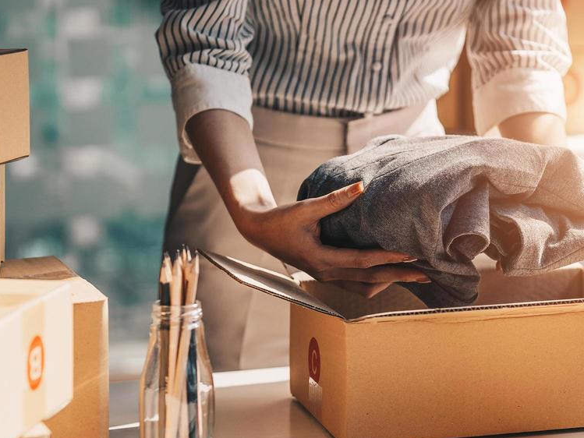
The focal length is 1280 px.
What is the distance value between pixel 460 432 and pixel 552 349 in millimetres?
112

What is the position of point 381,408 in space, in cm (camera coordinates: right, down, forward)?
(8, 17, 112)

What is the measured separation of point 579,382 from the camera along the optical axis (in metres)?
1.15

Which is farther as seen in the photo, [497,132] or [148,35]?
[148,35]

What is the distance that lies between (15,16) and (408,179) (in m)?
2.02

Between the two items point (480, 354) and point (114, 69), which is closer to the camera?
point (480, 354)

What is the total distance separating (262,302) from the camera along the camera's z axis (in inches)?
66.8

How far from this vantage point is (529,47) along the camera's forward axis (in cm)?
163

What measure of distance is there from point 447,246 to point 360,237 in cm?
8

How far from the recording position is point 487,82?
1.66 metres

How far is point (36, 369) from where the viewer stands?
89 centimetres

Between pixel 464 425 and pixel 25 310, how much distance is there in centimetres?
44

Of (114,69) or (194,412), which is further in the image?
(114,69)

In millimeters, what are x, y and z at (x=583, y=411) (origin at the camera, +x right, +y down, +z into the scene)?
(268, 177, 1153)

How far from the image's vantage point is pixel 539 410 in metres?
1.14

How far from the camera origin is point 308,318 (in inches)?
48.1

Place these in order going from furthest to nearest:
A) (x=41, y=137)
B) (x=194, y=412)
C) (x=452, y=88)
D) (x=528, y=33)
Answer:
(x=41, y=137) > (x=452, y=88) > (x=528, y=33) > (x=194, y=412)

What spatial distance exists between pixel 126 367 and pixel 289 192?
1431 mm

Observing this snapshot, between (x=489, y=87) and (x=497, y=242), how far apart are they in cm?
57

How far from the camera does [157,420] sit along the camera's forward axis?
102 cm

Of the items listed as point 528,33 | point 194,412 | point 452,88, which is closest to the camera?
point 194,412

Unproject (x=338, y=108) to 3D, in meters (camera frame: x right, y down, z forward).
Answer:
(0.06, -0.14, 1.66)

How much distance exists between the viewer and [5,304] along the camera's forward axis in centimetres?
89
